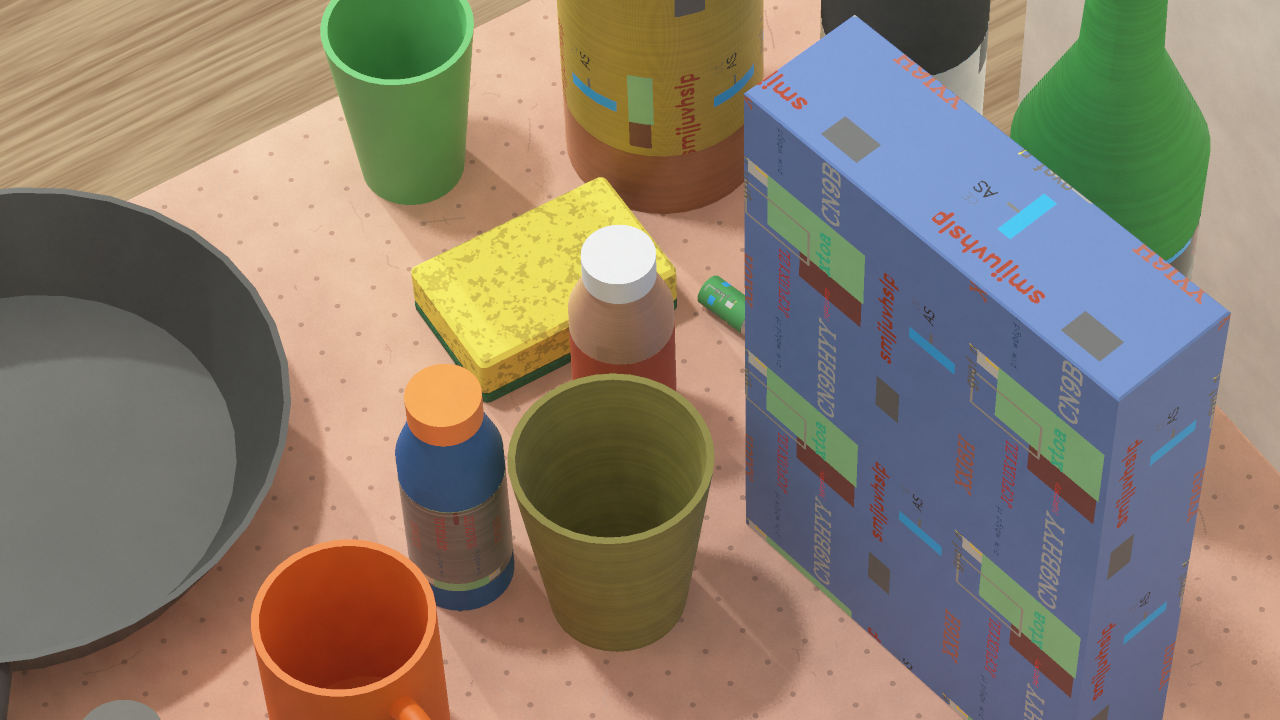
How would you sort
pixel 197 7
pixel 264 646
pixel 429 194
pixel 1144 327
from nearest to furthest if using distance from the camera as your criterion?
pixel 1144 327, pixel 264 646, pixel 429 194, pixel 197 7

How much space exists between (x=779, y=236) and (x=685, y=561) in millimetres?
165

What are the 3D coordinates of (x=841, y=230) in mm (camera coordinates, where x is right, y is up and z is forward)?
(72, 46, 1339)

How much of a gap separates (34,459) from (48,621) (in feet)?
0.267

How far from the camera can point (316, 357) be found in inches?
63.56

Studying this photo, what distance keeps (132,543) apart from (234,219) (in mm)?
176

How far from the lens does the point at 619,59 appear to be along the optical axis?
1.577m

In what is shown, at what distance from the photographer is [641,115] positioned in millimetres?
1603

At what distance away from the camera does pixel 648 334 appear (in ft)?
4.978

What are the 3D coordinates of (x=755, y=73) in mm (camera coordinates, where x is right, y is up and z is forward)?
(50, 123, 1620)

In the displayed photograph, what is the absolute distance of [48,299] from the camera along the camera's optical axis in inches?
64.23

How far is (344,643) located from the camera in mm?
1493

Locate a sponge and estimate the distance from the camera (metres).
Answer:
[519, 288], 1.598 metres

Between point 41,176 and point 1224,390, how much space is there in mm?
1136

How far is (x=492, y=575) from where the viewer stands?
1.524m

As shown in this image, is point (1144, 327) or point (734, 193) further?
point (734, 193)

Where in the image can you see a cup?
[403, 114]

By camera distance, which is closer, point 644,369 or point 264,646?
point 264,646

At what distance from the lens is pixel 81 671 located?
1524 millimetres
